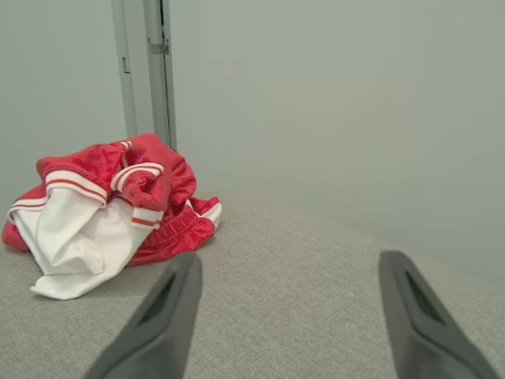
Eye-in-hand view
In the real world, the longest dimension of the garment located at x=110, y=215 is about 19.2 centimeters.
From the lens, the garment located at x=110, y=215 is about 42.5 centimeters away.
